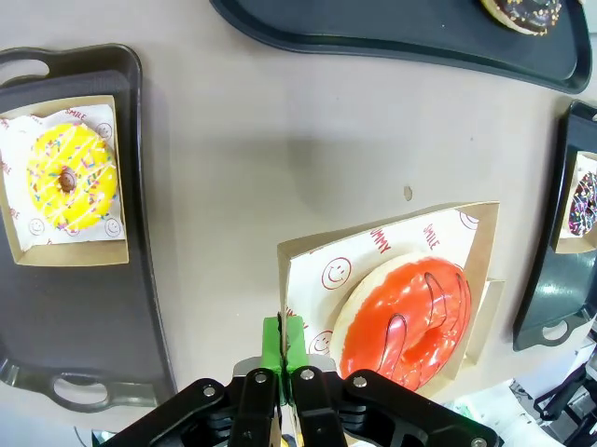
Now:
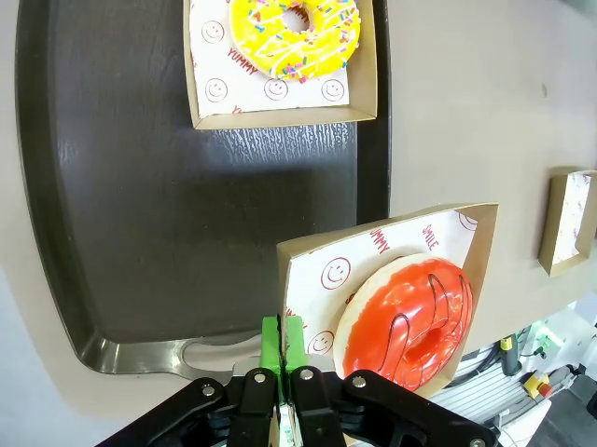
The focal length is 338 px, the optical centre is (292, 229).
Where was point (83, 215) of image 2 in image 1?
out of view
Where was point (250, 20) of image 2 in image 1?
[31, 190]
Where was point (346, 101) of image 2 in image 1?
[122, 237]
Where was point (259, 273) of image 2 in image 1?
[89, 346]
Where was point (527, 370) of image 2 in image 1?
hidden
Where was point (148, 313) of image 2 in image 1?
[30, 355]
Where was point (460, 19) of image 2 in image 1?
[267, 128]
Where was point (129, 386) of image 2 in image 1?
[30, 396]
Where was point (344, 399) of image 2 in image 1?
on the gripper
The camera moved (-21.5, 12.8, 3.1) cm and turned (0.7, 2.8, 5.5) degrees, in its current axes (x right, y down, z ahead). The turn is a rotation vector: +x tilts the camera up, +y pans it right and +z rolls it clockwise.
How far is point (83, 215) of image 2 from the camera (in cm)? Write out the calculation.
Same point in image 1: out of view, so can't triangulate
Depth by eye ≈ 23.9 cm
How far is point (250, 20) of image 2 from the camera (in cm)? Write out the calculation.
Same point in image 1: (31, 190)
Lens distortion: too large to triangulate
Depth by eye ≈ 19.1 cm
